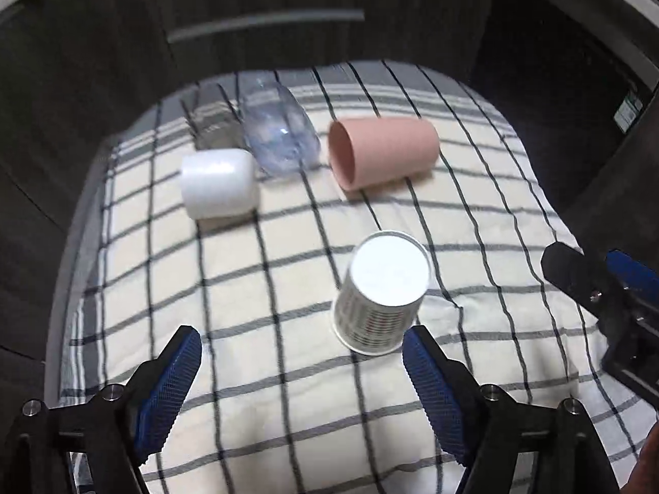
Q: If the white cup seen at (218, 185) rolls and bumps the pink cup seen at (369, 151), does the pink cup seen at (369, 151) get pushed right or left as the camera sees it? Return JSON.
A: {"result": "right"}
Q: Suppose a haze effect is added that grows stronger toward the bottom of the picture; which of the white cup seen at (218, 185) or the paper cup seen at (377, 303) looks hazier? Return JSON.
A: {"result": "the paper cup"}
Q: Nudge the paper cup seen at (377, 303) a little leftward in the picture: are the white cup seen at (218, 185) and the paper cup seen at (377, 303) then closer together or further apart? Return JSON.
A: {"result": "closer together"}
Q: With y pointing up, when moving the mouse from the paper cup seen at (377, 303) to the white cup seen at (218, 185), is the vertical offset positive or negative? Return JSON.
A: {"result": "positive"}
